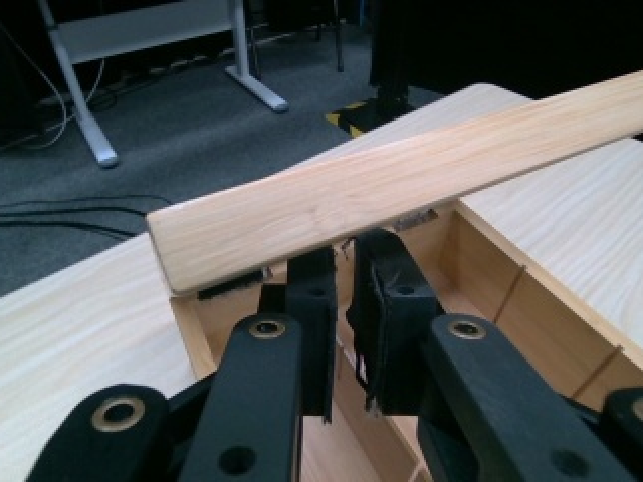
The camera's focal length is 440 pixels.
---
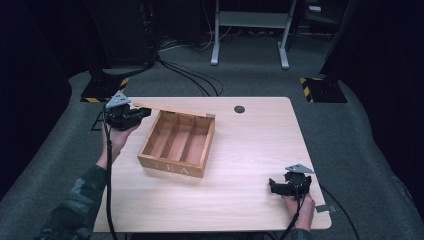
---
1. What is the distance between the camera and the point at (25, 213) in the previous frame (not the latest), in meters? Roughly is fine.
1.4 metres
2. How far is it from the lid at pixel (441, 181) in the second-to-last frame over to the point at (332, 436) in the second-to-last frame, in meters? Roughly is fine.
0.2 metres
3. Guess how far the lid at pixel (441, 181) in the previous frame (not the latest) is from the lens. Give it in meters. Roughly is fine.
0.1 metres
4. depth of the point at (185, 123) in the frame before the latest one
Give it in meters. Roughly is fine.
1.8 metres
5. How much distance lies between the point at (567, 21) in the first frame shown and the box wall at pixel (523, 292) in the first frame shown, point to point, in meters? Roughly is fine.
1.1 metres
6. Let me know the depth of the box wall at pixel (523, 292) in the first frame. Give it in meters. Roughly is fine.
0.3 metres
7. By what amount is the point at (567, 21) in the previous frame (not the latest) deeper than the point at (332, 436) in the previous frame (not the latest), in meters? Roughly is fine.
0.8 metres
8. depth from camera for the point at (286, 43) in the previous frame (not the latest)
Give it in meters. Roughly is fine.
2.6 metres
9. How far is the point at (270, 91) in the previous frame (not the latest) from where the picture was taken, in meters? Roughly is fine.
2.0 metres
